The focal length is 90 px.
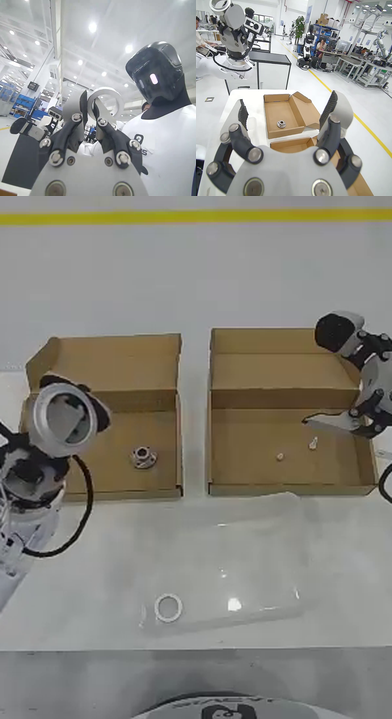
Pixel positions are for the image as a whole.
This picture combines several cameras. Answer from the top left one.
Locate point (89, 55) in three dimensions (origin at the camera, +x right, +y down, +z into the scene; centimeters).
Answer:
(-51.4, -267.1, 553.3)

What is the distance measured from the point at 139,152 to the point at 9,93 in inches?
250.91

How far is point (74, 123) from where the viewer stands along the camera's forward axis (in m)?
0.085

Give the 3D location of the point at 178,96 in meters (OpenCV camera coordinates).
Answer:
(0.271, -0.006, 0.308)

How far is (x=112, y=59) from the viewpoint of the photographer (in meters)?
5.441

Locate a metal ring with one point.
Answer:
[106, 91]

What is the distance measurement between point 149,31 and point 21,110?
298.89 inches

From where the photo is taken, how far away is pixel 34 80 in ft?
17.084

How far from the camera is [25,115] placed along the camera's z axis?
15.616 ft

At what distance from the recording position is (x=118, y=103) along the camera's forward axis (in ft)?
0.446

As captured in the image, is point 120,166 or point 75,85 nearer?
point 120,166

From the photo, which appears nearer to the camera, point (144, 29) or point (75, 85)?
point (144, 29)

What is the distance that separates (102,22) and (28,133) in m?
5.062

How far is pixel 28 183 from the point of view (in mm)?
847

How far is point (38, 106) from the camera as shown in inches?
214.38

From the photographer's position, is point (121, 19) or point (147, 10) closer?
point (147, 10)

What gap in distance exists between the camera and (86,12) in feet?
11.980

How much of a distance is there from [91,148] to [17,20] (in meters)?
6.782
